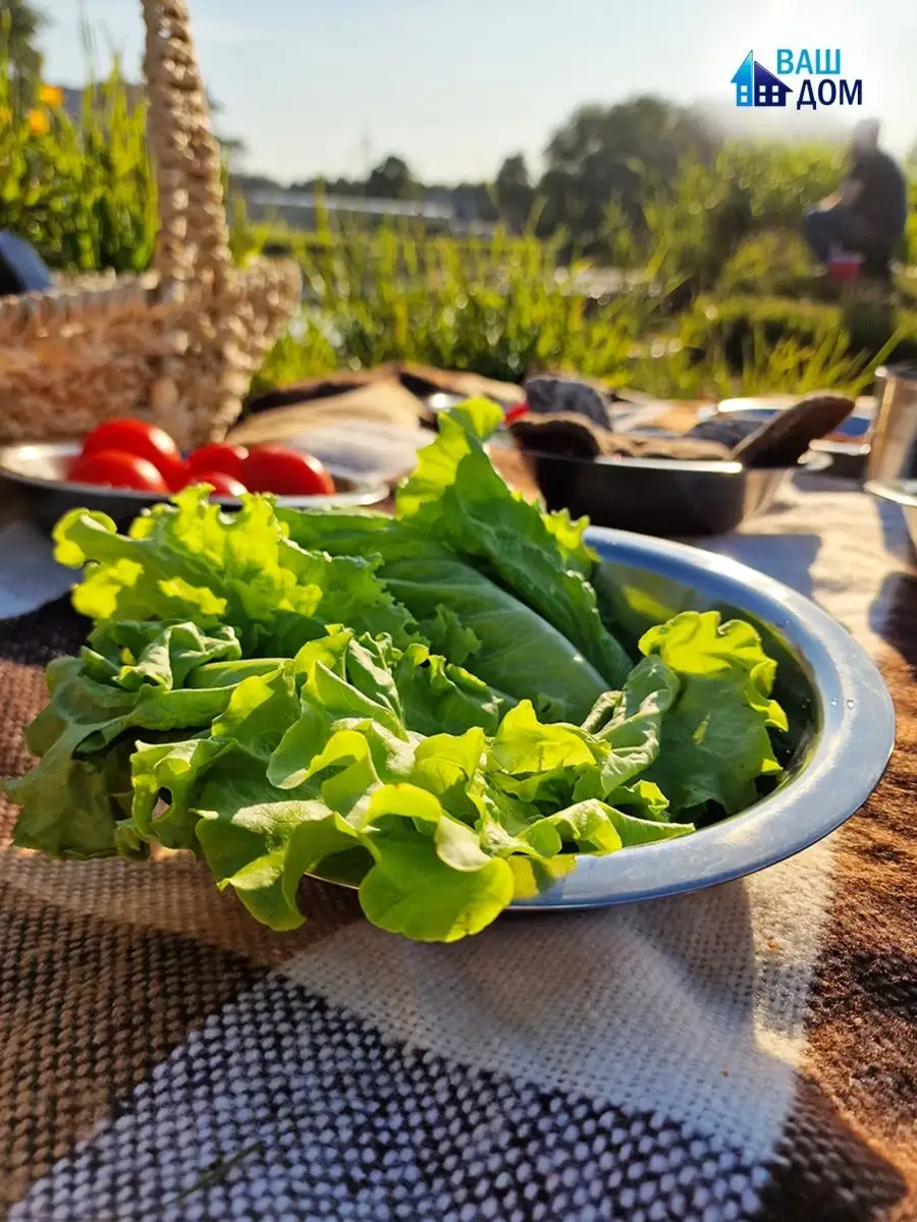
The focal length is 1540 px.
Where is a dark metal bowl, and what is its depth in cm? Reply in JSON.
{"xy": [660, 491], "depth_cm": 77.7}
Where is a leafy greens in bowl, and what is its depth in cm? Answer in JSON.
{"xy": [387, 701], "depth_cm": 44.6}
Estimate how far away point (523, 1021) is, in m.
0.419
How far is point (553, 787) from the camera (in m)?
0.432
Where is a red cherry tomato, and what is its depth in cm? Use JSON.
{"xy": [139, 446], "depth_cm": 80.0}
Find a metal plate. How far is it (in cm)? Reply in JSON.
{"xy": [807, 698], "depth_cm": 51.3}
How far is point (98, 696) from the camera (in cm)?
44.9
